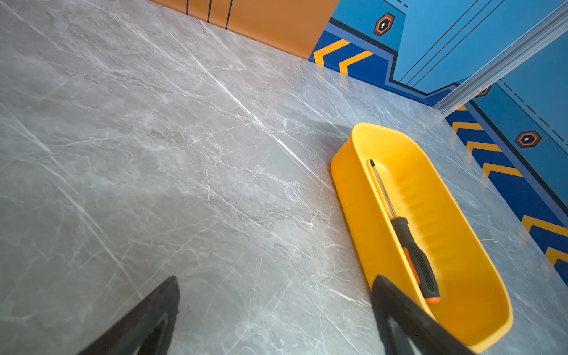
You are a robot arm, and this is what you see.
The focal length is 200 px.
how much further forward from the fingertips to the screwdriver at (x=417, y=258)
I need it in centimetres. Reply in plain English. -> Along where the gripper points, the separation between its tips and the screwdriver at (x=417, y=258) is 12.1 cm.
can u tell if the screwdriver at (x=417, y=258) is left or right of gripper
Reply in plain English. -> With the gripper as reference, the screwdriver at (x=417, y=258) sits to the right.
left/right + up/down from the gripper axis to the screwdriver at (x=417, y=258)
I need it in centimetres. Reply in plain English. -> To line the gripper up with the screwdriver at (x=417, y=258) in its own frame, it should move 18.2 cm right and 11.8 cm down.
